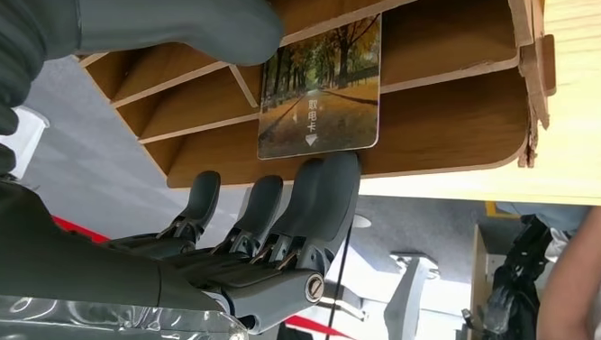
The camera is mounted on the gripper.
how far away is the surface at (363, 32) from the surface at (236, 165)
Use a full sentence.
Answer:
The direct distance between the surface at (236, 165) and the surface at (363, 32) works out to 90 mm.
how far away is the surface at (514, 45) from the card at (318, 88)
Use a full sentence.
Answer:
The direct distance between the card at (318, 88) and the surface at (514, 45) works out to 58 mm.
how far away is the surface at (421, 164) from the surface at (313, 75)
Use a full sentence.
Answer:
The direct distance between the surface at (313, 75) and the surface at (421, 164) works out to 47 mm.
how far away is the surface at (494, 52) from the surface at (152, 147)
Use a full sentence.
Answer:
The direct distance between the surface at (152, 147) and the surface at (494, 52) works out to 168 mm.
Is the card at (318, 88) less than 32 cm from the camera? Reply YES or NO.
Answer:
YES
